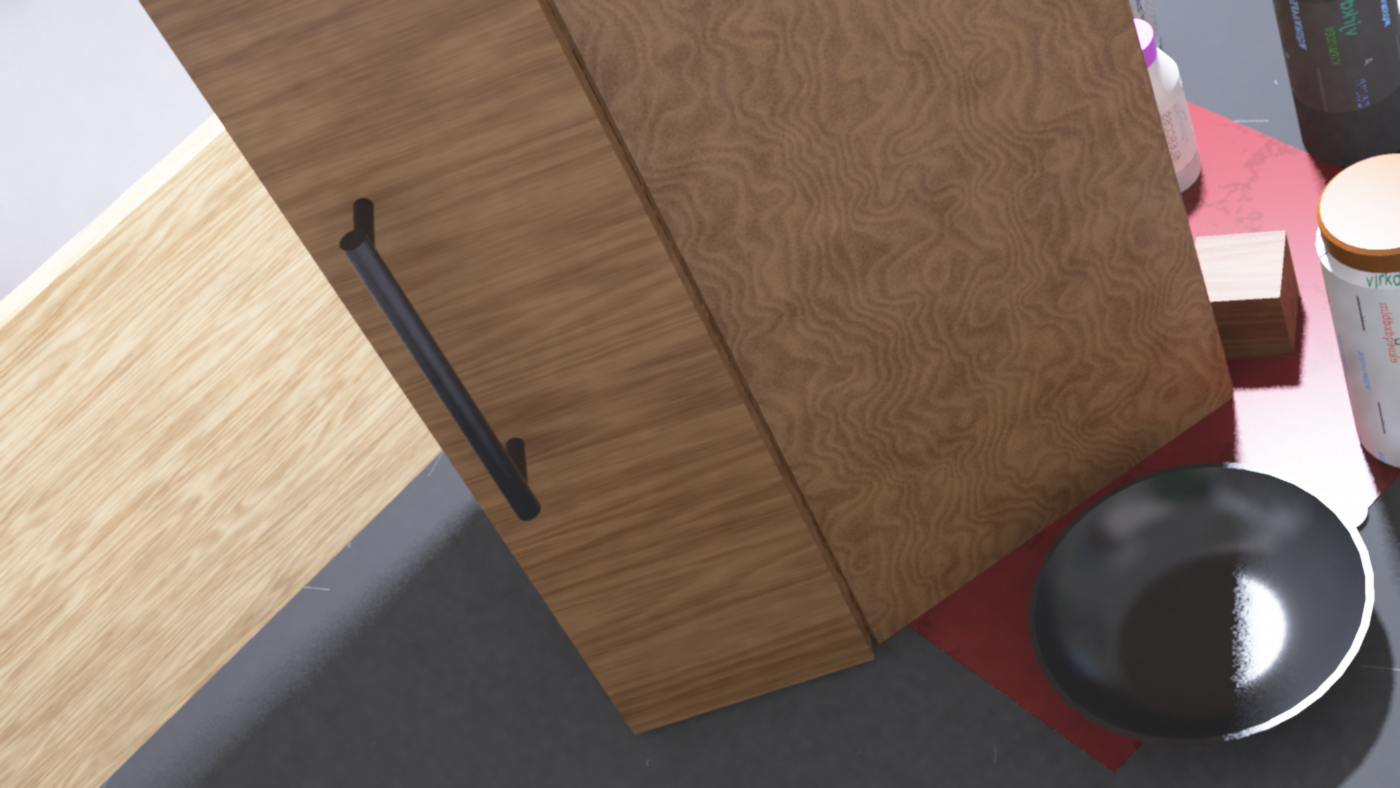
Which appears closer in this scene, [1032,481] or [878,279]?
[878,279]

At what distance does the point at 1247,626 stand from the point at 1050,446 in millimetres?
125

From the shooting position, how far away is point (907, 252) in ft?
3.144

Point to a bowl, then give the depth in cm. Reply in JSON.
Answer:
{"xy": [1200, 603], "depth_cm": 104.3}

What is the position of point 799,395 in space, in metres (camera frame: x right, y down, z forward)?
(0.043, 0.001, 0.975)

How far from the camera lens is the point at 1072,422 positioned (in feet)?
3.516

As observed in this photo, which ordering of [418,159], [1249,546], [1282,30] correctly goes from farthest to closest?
1. [1282,30]
2. [1249,546]
3. [418,159]

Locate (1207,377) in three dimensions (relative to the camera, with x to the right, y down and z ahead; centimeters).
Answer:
(24.9, -0.8, 110.1)

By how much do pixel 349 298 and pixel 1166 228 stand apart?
1.253 feet

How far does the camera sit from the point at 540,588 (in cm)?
102.0

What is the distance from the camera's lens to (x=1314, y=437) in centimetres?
108.6

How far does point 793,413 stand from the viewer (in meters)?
0.980

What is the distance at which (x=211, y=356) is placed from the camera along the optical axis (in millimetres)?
1421

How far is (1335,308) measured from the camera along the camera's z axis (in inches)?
39.18

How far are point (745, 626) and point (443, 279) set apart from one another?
265mm

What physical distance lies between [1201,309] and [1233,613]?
146 millimetres

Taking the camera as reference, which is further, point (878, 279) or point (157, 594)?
point (157, 594)

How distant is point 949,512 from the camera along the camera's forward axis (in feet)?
3.497
